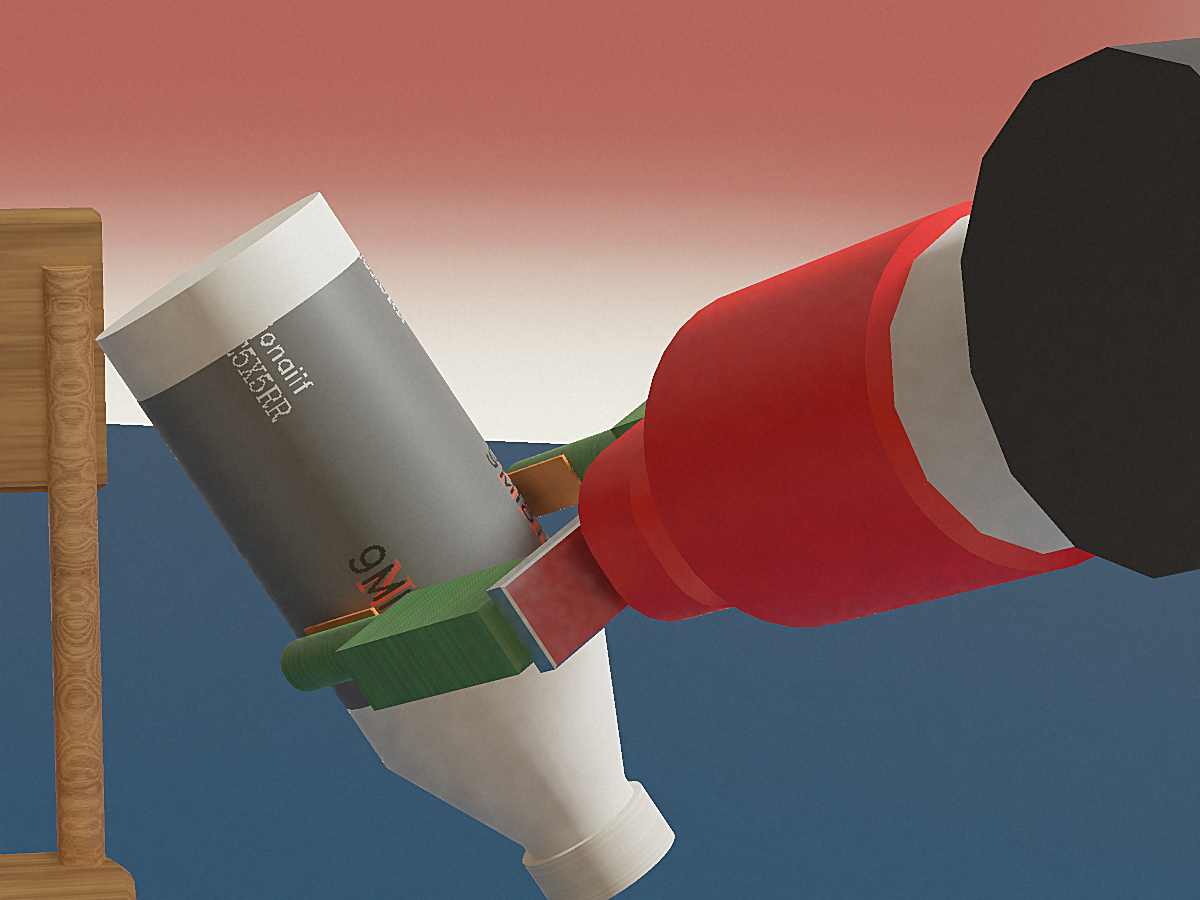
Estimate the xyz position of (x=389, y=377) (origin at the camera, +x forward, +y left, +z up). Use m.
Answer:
(0.703, 0.042, 0.015)

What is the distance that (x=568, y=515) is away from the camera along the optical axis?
4.37 meters

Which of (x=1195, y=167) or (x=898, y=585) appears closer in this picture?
(x=1195, y=167)

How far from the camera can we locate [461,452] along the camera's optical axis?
711 millimetres

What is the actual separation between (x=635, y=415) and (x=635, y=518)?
99 mm

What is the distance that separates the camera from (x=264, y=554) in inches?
27.91

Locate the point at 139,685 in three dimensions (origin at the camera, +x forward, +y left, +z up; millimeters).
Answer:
(3733, 491, -251)

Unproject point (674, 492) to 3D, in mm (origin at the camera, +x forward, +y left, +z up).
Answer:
(591, -13, -7)

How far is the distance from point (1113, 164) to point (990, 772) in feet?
10.13

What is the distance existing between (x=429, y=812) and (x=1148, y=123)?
2.96 m

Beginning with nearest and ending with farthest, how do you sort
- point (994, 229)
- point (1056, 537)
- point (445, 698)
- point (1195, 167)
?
point (1195, 167), point (994, 229), point (1056, 537), point (445, 698)

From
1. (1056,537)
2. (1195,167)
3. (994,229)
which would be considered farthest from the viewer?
(1056,537)

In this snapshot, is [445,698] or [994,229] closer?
[994,229]

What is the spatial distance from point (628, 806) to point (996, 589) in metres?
3.41

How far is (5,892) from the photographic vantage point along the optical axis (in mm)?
2023

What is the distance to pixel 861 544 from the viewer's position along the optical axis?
56.2 cm

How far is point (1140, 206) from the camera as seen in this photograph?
47.3 centimetres

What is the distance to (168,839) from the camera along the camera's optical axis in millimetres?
3318

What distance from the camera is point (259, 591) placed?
159.49 inches

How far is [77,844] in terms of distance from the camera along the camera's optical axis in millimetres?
2055

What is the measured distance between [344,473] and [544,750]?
7.1 centimetres

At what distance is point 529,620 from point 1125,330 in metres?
0.17
